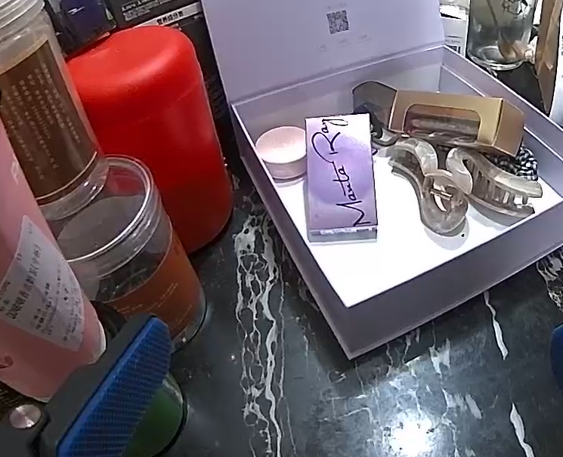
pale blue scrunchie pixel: not found
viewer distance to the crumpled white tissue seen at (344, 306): can't see any crumpled white tissue
point (524, 47) depth (from camera): 0.45 meters
line length point (40, 103) to point (514, 275): 0.31 meters
can see the pink round compact: yes
the open lilac gift box seen at (530, 234) depth estimate: 0.27 meters
